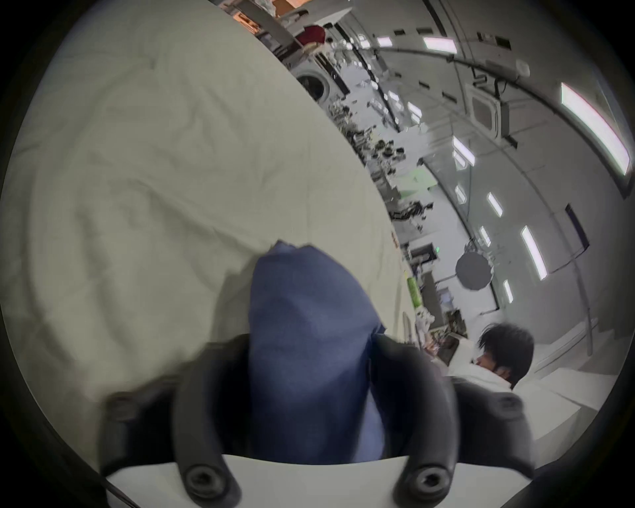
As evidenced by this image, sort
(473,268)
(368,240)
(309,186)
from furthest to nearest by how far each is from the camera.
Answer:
(473,268) > (368,240) > (309,186)

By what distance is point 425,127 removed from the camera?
215.59 inches

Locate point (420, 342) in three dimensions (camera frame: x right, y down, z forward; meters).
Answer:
(0.423, 0.365, 0.643)

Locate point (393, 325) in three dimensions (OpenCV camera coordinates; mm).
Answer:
(168, 160, 379)

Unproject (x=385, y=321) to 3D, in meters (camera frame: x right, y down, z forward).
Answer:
(0.134, 0.134, 0.343)

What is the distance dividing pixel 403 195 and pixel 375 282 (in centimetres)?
561.9

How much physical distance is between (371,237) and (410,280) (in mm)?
552

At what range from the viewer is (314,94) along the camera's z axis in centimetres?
155.9

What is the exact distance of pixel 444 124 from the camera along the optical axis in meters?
5.036

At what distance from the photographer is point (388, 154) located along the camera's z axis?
14.777 feet

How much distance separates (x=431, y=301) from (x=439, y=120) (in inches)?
281.33

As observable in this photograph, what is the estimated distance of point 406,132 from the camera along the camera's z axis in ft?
19.366

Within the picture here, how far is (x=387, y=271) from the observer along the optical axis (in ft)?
1.638

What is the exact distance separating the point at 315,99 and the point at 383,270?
2081mm

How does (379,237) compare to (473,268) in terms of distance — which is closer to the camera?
(379,237)

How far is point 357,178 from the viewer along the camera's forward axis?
633 millimetres

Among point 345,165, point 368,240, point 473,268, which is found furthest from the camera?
point 473,268

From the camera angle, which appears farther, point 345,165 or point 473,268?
point 473,268

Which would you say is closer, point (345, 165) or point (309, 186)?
point (309, 186)

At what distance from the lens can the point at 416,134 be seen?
18.491 ft

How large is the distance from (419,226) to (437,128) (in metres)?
4.666

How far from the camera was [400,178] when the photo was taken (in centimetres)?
545.4

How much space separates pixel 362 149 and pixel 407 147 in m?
2.371
